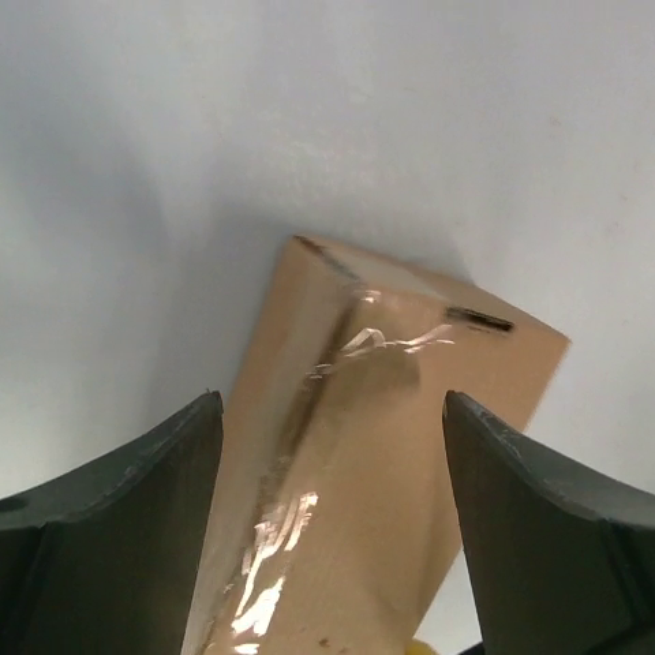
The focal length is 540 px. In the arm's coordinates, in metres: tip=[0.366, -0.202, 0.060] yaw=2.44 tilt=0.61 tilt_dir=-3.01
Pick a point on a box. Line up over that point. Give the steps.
Box: pixel (360, 452)
Where the gripper would land: (329, 396)
Error right in the picture ~ 0.007 m
Error up in the picture ~ -0.018 m
Picture right, in the arm's axes = (cos(yaw), sin(yaw)) = (cos(2.44), sin(2.44)) = (-0.764, 0.645)
Picture up, in the arm's axes = (-sin(yaw), cos(yaw)) = (-0.645, -0.764)
Move = error right * picture right + error up * picture up = 0.007 * (-0.764, 0.645) + (-0.018) * (-0.645, -0.764) = (0.006, 0.018) m
Target = tip + move = (0.366, -0.202) + (0.006, 0.018) = (0.372, -0.184) m
Length of the move = sqrt(0.006**2 + 0.018**2) = 0.019 m
Already lined up (within 0.02 m)? 0.019 < 0.02, so yes
